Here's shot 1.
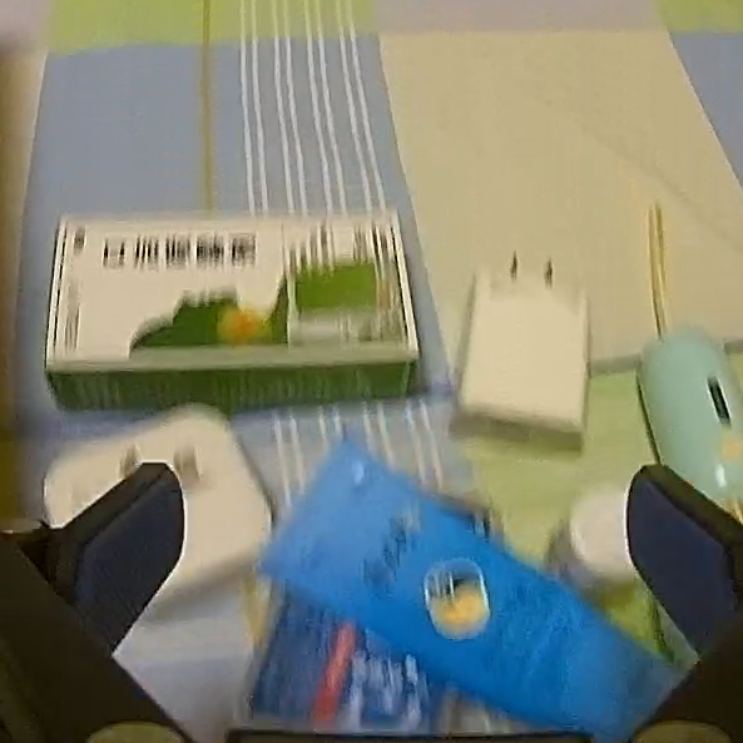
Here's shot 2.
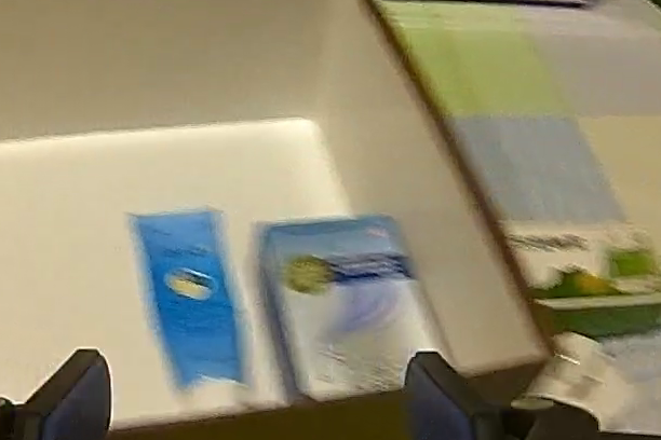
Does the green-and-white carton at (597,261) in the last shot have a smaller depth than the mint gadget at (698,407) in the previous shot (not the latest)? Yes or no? no
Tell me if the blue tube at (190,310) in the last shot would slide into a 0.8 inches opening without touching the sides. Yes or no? no
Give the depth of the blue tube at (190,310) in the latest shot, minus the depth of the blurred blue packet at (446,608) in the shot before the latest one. 5.5 inches
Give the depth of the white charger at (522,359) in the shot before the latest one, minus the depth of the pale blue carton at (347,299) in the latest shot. -2.2 inches
